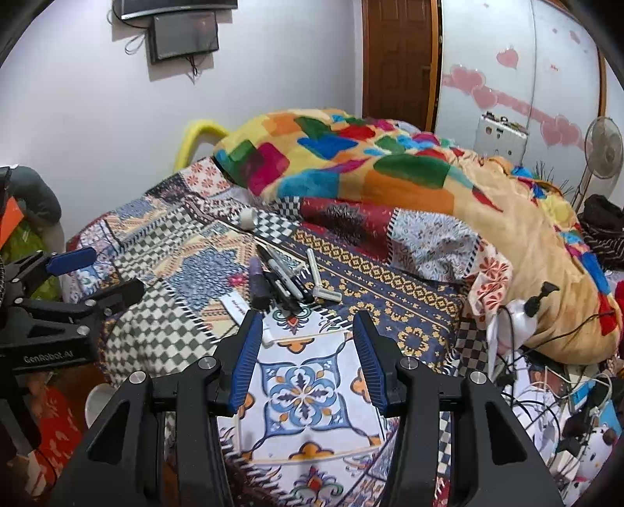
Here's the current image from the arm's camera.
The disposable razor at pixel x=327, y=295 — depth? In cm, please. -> 31 cm
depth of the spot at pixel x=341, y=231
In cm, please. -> 47 cm
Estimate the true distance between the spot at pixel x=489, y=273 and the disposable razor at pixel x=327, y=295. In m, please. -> 0.26 m
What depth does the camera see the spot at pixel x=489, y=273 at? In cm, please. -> 29 cm
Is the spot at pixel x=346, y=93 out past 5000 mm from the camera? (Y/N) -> N
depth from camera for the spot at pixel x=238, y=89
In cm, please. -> 124 cm
